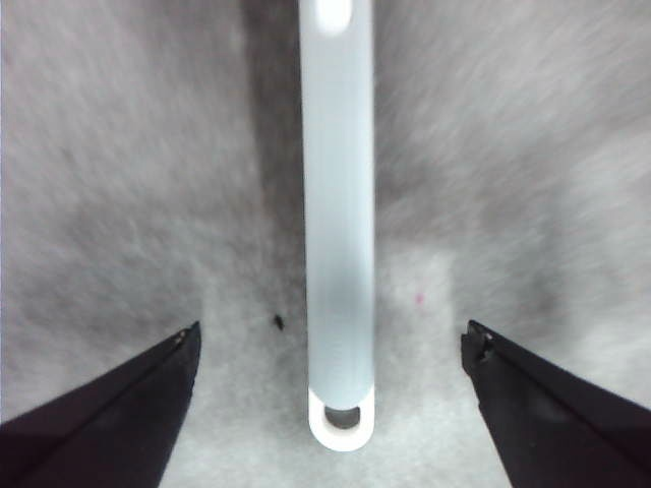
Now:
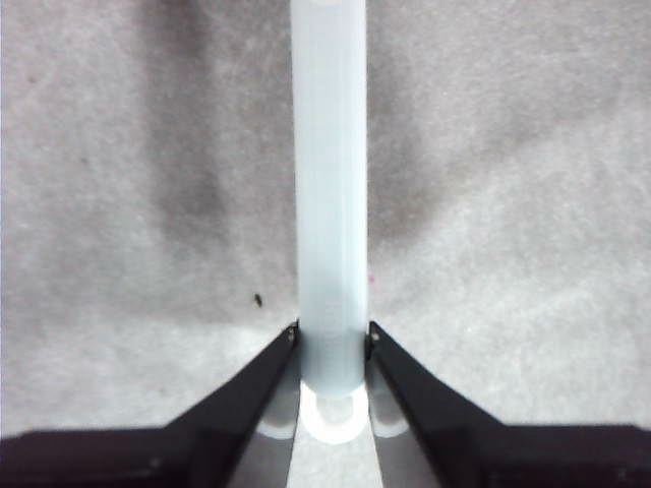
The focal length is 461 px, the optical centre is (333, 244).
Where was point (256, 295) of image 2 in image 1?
[277, 317]
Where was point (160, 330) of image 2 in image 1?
hidden
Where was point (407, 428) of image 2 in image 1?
on the gripper
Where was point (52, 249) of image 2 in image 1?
[27, 262]
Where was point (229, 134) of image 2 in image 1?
[243, 120]
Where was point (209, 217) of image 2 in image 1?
[218, 221]
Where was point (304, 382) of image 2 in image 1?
moved
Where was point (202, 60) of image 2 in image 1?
[211, 31]
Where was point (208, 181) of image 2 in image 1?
[217, 178]
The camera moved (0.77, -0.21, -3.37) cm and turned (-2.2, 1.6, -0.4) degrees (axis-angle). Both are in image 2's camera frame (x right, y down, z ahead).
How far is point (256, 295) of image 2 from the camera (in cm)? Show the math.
Match in image 1: (277, 317)
Lens distortion: small
With the camera's turn undone = (277, 317) rotated by (2.2, -1.6, 0.4) degrees = (264, 299)
Shift in x = 264 - 256 = 8 px, too small to triangulate
Depth: about 17.3 cm
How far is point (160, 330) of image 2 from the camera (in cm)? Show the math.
Match in image 1: hidden, so can't triangulate
Depth: about 17.2 cm
